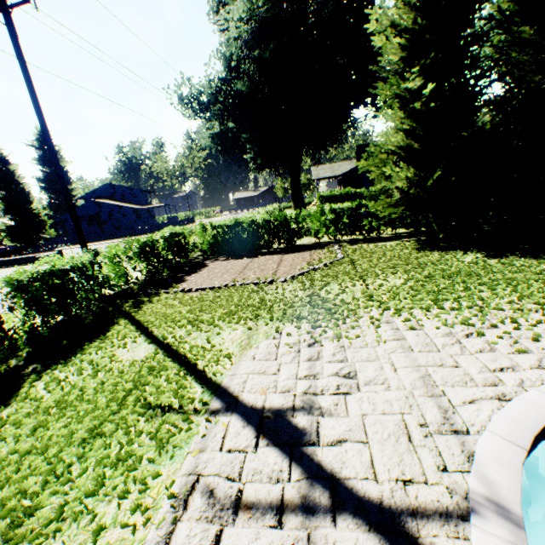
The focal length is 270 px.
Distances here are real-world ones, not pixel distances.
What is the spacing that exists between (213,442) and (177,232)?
38.4ft

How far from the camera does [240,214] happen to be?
215 ft

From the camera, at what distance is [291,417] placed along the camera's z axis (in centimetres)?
328

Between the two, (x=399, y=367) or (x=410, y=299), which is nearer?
(x=399, y=367)

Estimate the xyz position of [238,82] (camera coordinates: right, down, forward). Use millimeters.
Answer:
(-2952, -16293, 23328)

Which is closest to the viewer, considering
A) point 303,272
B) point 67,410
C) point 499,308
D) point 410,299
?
point 67,410

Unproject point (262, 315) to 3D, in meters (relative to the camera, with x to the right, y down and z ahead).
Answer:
(-0.23, 1.00, 6.32)

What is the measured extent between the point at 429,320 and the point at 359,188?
42.9m

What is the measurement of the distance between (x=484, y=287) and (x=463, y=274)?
816 mm

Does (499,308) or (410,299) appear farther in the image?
(410,299)

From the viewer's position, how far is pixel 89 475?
2.93 meters

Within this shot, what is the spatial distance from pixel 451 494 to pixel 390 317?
3311 mm

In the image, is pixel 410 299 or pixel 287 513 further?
pixel 410 299

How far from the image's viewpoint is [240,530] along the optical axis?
2.23 metres

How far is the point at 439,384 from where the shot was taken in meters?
3.44

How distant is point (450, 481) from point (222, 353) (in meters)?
3.50

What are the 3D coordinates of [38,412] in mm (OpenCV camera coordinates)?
(-3398, 2036, 3961)

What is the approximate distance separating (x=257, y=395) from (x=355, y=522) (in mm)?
1823

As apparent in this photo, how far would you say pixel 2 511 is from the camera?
2602 mm

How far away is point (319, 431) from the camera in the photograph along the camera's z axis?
304 cm

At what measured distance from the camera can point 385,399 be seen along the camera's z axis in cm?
333

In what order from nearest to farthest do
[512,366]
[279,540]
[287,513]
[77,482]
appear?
[279,540], [287,513], [77,482], [512,366]

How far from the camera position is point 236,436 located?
314 centimetres
